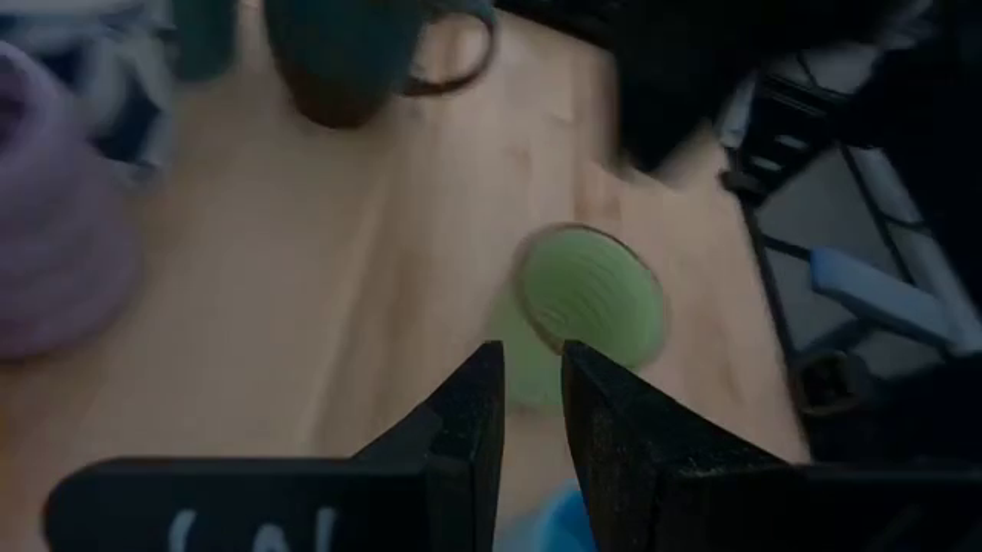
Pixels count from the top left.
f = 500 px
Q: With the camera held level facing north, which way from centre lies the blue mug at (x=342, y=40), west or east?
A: West
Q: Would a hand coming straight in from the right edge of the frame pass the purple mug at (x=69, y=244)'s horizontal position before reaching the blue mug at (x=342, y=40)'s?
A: No
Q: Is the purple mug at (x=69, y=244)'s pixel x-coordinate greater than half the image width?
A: No
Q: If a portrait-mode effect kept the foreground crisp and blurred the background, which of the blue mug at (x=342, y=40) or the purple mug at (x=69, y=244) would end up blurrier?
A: The blue mug
